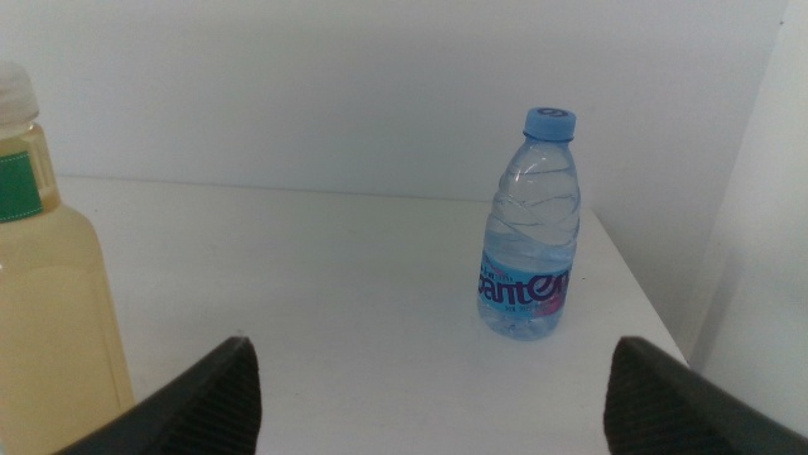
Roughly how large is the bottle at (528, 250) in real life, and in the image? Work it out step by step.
Actual size ≈ 16.2 cm
Edges: (516, 339), (549, 107)
Size in pixels = √((549 − 516)² + (339 − 107)²) = 234 px
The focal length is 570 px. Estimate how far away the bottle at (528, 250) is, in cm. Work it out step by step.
Distance = focal length × actual size ÷ size in pixels = 570 × 16.2 ÷ 234 = 39.5 cm
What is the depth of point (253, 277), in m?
0.465
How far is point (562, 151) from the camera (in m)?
0.359
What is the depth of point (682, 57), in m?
0.559
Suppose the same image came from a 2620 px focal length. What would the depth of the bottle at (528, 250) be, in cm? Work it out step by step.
Distance = focal length × actual size ÷ size in pixels = 2620 × 16.2 ÷ 234 = 181.4 cm
